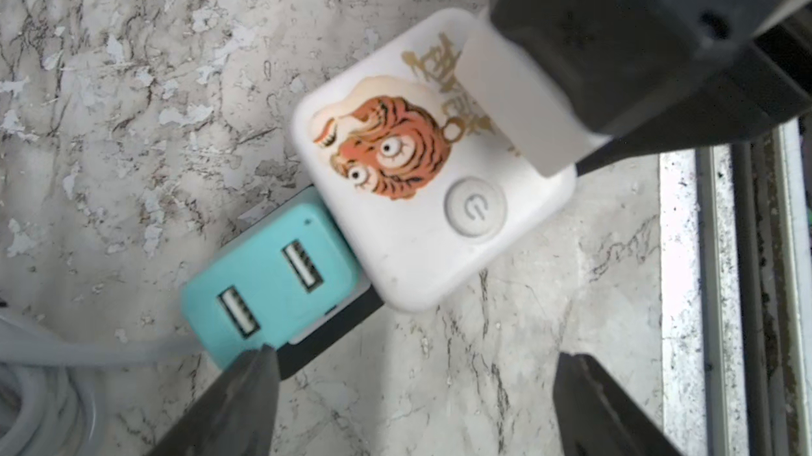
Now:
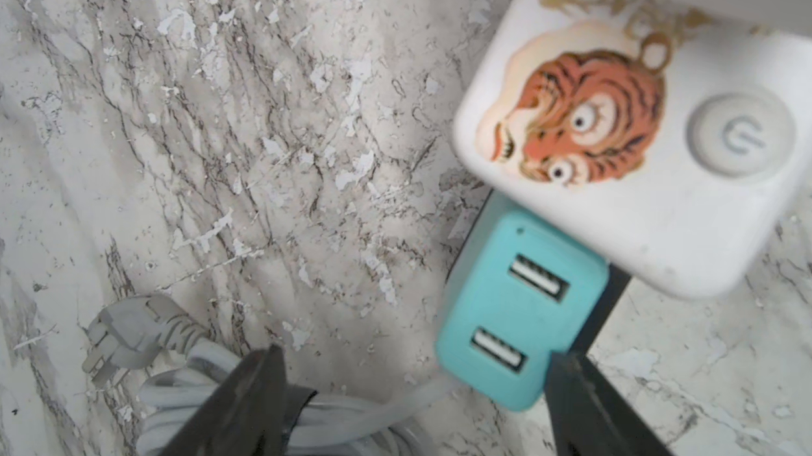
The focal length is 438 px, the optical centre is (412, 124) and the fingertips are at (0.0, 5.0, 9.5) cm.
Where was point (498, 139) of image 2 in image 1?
[326, 129]
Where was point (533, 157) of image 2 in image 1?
[344, 155]
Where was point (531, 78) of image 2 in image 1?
[370, 100]
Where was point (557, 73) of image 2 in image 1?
[389, 107]
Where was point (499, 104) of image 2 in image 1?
[340, 105]
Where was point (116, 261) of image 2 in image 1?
out of view
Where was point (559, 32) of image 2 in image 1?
[404, 82]
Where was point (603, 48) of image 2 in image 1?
[425, 109]
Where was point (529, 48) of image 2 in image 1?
[379, 80]
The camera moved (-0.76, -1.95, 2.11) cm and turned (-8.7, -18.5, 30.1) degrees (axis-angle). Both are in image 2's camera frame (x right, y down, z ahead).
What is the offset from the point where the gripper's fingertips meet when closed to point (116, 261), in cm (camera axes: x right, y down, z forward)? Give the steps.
Match in image 1: out of view, so can't triangulate
Estimated depth ≈ 24.9 cm
Right of the camera ≈ -16.9 cm
Down from the camera ≈ 7.3 cm
From the fingertips = (right, down, depth) - fingertips = (-16.9, 7.3, 24.9) - (0.0, 5.0, 9.5) = (-16.9, 2.3, 15.4) cm
Would closing now pinch that exact spot? no
